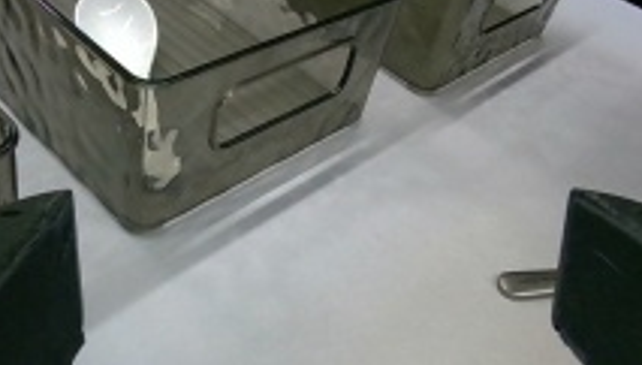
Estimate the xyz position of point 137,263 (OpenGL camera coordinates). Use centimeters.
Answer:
(-7.3, -3.2, -25.2)

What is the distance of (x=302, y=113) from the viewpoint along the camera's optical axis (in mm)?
299

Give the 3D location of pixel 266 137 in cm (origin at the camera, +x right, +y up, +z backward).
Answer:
(-2.4, 2.0, -28.6)

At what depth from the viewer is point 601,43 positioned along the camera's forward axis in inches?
19.19

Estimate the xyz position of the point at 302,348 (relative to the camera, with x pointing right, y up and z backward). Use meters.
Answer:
(-0.007, -0.061, -0.243)

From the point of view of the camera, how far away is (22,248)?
0.245ft

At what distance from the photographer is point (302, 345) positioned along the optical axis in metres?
0.24

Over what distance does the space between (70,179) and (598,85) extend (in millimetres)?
336

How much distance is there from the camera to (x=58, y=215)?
3.35 inches

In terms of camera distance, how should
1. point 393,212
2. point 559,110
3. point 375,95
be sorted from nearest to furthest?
1. point 393,212
2. point 375,95
3. point 559,110

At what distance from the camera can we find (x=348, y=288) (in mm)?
269

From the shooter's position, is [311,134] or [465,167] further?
[465,167]

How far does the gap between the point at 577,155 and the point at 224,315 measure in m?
0.23

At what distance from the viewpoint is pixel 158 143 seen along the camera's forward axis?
232 mm

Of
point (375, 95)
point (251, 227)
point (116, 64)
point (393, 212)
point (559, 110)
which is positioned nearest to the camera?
point (116, 64)

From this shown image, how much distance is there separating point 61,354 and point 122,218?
0.596ft

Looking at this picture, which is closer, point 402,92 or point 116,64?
point 116,64

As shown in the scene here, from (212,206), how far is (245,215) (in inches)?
0.59

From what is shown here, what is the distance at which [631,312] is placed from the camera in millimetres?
85

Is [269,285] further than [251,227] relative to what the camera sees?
No

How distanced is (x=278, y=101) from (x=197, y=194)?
90mm

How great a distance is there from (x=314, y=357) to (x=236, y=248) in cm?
5.7

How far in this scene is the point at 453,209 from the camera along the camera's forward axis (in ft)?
1.04
